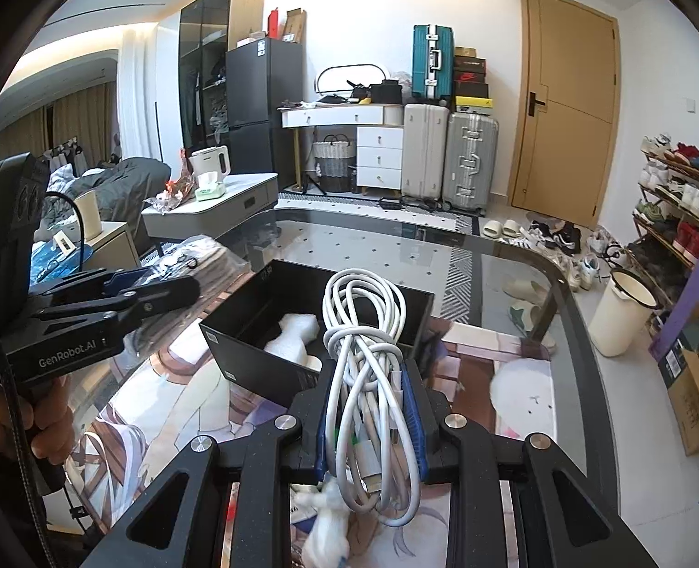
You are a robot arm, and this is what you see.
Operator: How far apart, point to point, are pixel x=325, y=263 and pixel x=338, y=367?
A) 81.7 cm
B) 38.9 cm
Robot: B
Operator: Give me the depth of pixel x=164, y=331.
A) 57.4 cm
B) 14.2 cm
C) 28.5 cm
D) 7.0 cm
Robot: B
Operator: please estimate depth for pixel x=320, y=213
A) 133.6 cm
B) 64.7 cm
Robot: B
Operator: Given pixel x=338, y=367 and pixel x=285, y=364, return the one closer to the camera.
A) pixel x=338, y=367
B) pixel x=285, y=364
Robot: A
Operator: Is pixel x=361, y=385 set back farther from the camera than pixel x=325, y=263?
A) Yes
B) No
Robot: B
